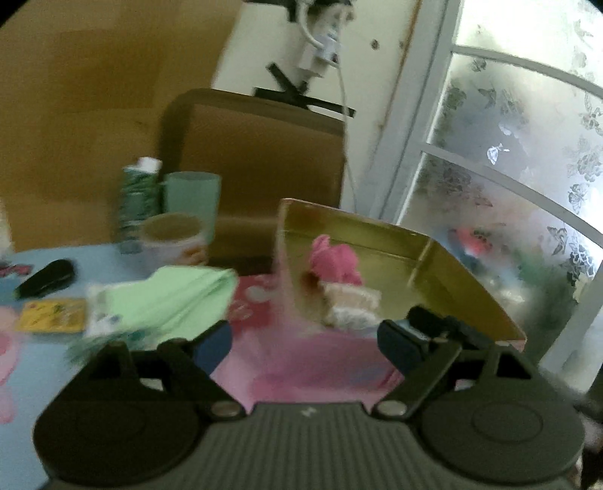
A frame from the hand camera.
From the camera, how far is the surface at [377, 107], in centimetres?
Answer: 55.9 centimetres
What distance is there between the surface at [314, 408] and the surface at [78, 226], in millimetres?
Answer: 453 millimetres
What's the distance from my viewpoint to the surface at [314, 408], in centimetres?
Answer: 6.1 centimetres
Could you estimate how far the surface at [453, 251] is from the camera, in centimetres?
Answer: 55.6 centimetres
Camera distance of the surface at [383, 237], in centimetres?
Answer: 50.4 centimetres
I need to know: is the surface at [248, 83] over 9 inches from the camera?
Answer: yes
